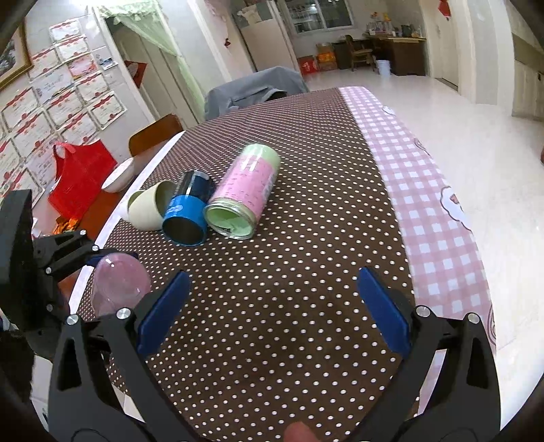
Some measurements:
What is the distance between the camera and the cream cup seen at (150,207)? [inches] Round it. 12 inches
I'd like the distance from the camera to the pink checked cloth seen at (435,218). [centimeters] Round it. 20 centimeters
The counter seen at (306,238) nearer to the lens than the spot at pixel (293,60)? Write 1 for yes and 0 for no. 1
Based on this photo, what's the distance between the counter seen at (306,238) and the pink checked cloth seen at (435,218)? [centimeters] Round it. 17 centimeters
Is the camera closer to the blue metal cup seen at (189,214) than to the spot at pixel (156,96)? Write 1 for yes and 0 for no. 1
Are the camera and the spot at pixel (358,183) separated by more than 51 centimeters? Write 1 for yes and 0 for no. 0
